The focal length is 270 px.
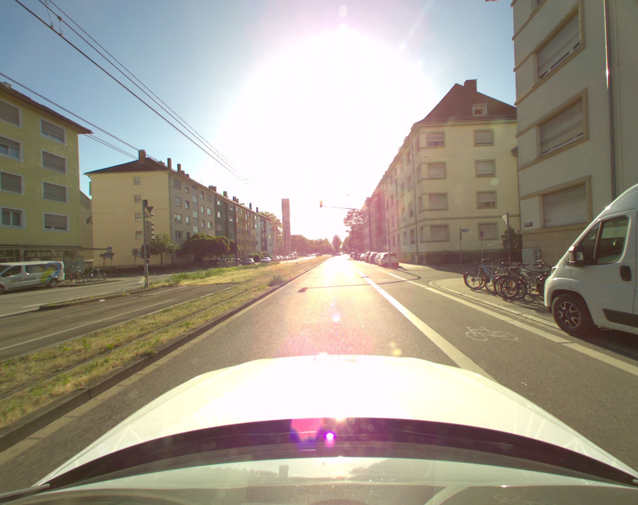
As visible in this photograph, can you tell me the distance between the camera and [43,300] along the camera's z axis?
46.3 feet

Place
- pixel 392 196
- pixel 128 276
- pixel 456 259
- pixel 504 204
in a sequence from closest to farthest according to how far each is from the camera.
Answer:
pixel 456 259 < pixel 504 204 < pixel 128 276 < pixel 392 196

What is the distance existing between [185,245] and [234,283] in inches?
1299

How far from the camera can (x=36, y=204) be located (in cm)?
2522

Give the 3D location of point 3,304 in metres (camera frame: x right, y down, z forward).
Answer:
(-14.35, 2.35, 13.25)

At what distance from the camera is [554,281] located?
4.95 meters

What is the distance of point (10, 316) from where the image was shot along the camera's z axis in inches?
354

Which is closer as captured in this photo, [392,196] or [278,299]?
[278,299]

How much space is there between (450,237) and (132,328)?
88.4 ft

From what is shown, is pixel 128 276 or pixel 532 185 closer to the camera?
pixel 532 185

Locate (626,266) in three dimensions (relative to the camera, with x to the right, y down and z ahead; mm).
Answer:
(4331, 202, 3651)

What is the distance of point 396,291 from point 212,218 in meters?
55.8

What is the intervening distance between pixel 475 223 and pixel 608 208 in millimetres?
25316

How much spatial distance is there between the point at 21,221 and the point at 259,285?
2452 centimetres

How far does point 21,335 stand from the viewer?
631cm

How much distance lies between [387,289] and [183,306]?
7.38 meters

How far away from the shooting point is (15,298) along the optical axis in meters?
15.9

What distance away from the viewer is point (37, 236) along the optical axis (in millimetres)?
25134

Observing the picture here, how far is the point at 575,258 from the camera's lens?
14.0 feet

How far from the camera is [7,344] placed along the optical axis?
5583 mm

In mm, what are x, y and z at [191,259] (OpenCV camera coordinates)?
(-22641, 1307, 50019)

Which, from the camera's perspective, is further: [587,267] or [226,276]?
[226,276]

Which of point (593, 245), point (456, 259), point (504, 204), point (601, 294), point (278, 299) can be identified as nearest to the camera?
point (601, 294)
